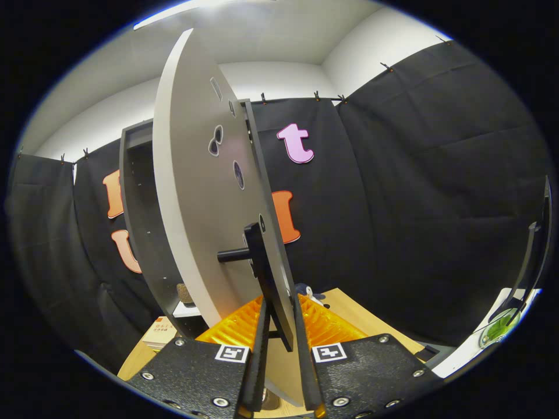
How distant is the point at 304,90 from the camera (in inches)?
45.36

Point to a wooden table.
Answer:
[350,317]

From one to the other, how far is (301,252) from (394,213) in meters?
0.579

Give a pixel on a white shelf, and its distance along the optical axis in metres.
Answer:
[187,311], 0.401 metres

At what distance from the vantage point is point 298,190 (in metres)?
1.010

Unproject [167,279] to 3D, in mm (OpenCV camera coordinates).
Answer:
(-336, 236, 463)

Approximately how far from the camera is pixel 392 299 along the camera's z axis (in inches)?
37.52

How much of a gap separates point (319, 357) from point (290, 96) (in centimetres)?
148.0

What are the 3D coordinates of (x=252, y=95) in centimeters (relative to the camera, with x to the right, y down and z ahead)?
(-19.1, -92.3, 111.0)

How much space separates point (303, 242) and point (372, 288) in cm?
63.5

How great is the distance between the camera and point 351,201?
3.424 feet

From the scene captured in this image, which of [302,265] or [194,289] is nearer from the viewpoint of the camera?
[194,289]

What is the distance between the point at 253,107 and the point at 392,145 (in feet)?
2.720

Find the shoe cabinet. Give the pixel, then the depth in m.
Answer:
(135, 192), 0.417 m

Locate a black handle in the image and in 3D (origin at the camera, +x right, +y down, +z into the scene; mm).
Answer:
(258,256), at (-14, 36, 123)

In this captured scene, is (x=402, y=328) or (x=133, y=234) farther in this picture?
(x=402, y=328)

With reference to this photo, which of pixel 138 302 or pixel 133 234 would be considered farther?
pixel 138 302

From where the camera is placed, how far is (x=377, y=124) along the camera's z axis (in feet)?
2.892

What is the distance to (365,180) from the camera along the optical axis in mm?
1055

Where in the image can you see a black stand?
(531, 262)

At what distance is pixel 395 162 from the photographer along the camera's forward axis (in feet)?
2.800

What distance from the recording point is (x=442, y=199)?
2.124ft
